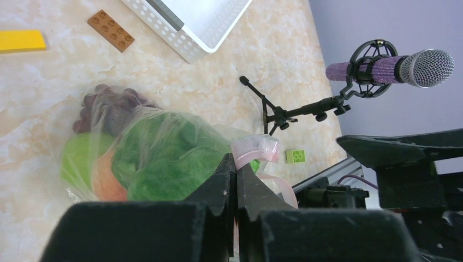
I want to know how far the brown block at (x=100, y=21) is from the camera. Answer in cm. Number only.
37.0
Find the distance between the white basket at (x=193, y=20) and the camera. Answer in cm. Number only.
48.3
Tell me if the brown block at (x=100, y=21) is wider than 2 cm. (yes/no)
yes
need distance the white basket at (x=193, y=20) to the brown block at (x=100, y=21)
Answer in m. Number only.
0.179
